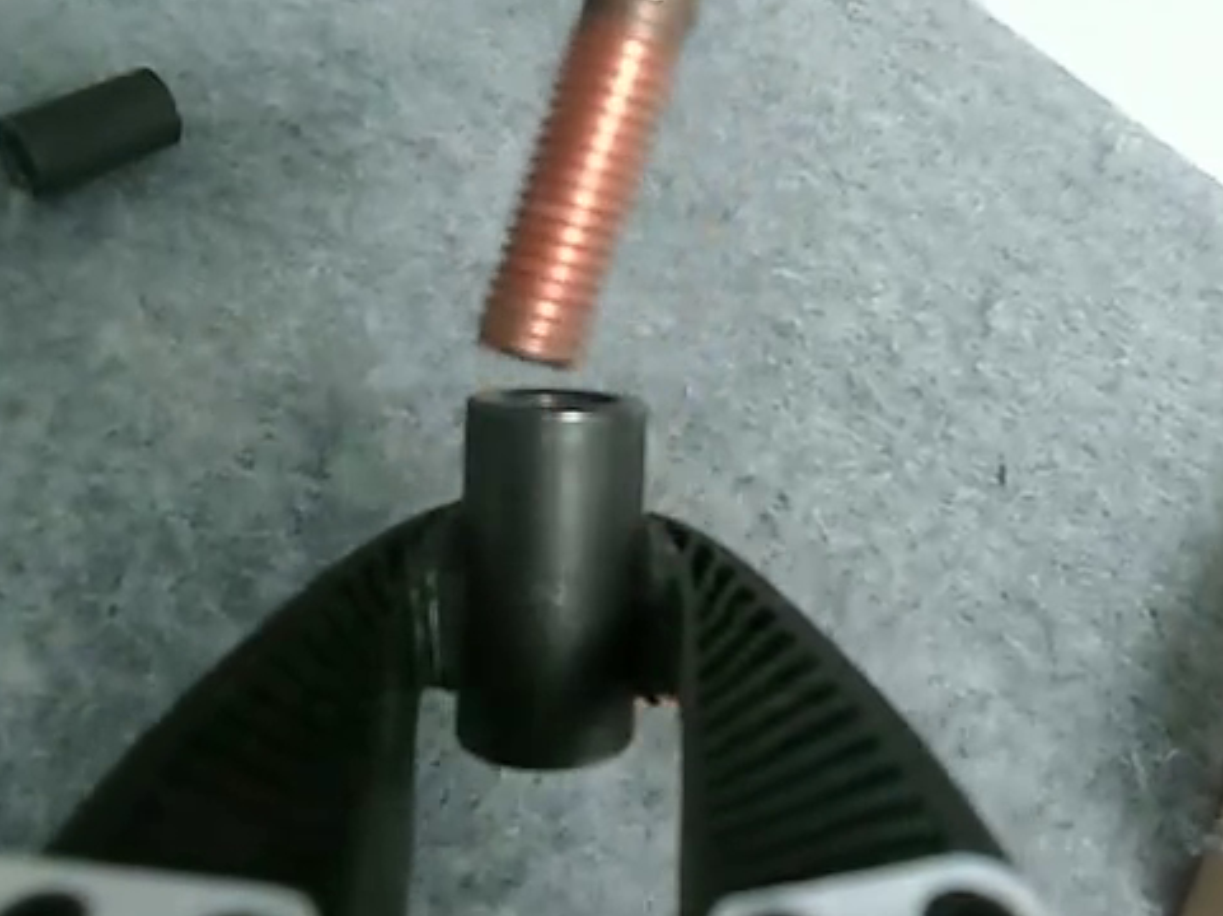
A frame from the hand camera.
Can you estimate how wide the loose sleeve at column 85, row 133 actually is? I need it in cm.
1.9 centimetres

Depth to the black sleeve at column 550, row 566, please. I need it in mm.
112 millimetres

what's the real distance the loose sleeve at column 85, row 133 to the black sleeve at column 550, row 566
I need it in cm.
16.9 centimetres

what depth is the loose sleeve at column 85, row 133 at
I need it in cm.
23.3 centimetres

